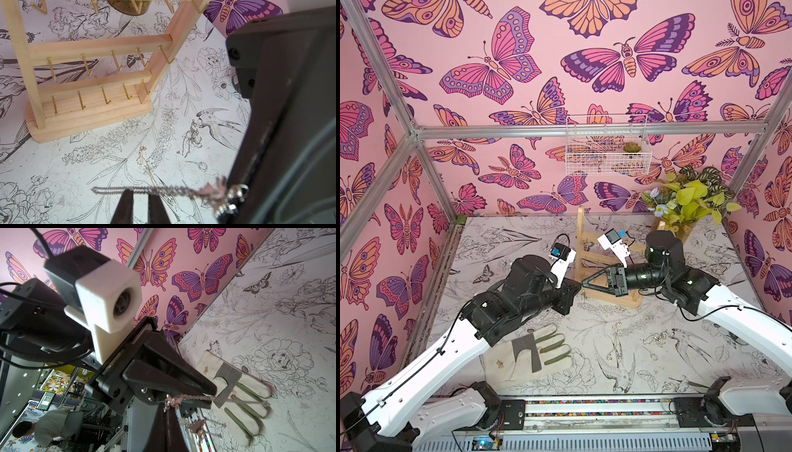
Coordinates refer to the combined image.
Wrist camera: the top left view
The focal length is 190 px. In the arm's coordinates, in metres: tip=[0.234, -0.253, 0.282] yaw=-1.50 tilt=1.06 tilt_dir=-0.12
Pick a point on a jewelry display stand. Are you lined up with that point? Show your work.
Jewelry display stand: pixel (97, 47)
Going straight down, the gripper lands at: (90, 214)
Gap right in the image ≈ -0.034 m (measured in the arm's xy plane; from this camera angle, the point appears right of the landing spot)
Gap up in the image ≈ 0.173 m
Image right, in the arm's axes = (cos(yaw), sin(yaw)) = (cos(-1.50), sin(-1.50)) = (0.071, -0.997)
Image up, in the arm's axes = (-sin(yaw), cos(yaw)) = (0.997, 0.071)
Move = gap right · image right + gap up · image up = -0.034 · (0.071, -0.997) + 0.173 · (0.997, 0.071) = (0.170, 0.046) m
Goal = tip + move = (0.234, -0.253) + (0.170, 0.046) = (0.404, -0.207) m
Length of the move = √(0.170² + 0.046²) = 0.176 m
Lined up (within 0.02 m)? 0.176 ≥ 0.02, so no
